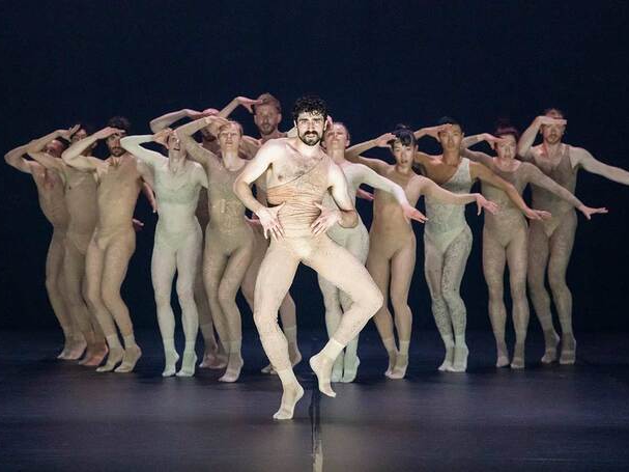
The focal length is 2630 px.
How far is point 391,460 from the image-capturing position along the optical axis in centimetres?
1107

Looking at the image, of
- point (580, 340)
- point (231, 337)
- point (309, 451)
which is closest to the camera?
point (309, 451)

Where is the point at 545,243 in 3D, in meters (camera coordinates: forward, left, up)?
(18.14, -1.59, -0.05)

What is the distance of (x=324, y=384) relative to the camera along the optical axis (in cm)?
1330

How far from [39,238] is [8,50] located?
1830mm

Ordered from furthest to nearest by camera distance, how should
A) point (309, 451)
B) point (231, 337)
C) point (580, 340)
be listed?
point (580, 340), point (231, 337), point (309, 451)

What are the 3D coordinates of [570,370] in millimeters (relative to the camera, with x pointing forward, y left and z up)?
(17389, -1689, -889)

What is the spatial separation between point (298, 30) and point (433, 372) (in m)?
6.40

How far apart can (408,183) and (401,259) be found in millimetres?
492

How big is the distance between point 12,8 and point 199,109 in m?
1.89

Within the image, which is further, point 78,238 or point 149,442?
point 78,238

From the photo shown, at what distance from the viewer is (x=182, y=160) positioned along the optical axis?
1684cm

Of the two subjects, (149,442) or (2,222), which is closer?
(149,442)

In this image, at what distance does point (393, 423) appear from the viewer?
42.4 feet

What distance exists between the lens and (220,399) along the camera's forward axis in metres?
14.6

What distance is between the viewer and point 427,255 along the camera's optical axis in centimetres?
1744

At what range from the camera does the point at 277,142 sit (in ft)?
43.4

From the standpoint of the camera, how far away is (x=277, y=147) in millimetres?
13156

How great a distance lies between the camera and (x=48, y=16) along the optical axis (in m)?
23.3

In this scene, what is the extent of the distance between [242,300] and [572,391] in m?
9.26

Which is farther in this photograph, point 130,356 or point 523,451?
point 130,356

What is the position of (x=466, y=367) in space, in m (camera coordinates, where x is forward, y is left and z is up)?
(17.72, -1.02, -0.88)

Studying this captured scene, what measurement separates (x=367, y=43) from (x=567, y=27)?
1.74 meters
